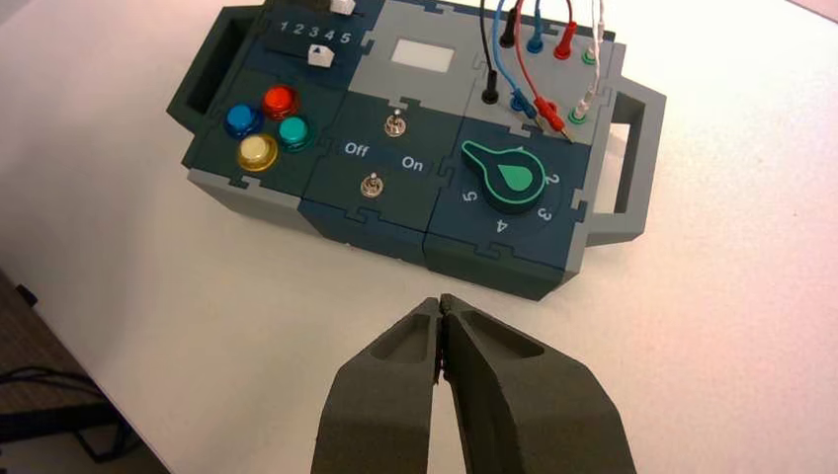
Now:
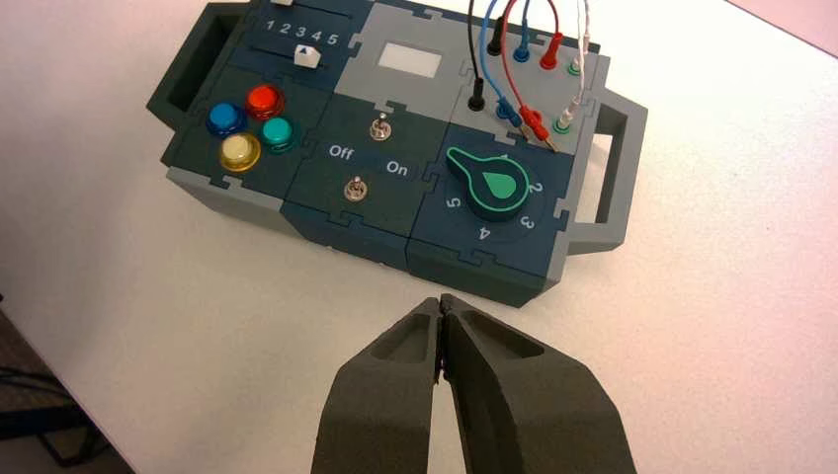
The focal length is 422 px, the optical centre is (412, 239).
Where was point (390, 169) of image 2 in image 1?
[406, 164]
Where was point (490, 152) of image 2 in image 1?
[505, 145]
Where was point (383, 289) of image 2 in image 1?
[401, 285]
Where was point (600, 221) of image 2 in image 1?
[619, 211]
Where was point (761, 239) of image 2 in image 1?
[788, 226]
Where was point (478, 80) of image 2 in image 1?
[492, 73]
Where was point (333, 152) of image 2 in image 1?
[349, 149]
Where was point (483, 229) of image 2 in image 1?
[500, 222]
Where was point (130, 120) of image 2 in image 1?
[153, 125]
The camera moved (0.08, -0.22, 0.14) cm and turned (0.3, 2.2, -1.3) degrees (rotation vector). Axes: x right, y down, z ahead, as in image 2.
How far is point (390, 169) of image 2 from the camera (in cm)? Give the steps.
Match in image 1: (406, 164)
Lens distortion: small
Corrected for the turn = (406, 164) rotated by (-0.3, -2.2, 1.3) degrees = (391, 166)
Disparity in y = 166 - 169 = -3 px, too small to triangulate
Depth ≈ 31.8 cm
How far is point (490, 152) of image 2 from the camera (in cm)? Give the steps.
Match in image 1: (505, 145)
Lens distortion: small
Corrected for the turn = (505, 145) rotated by (-0.3, -2.2, 1.3) degrees = (490, 150)
Disparity in y = 150 - 152 = -2 px, too small to triangulate
Depth ≈ 31.9 cm
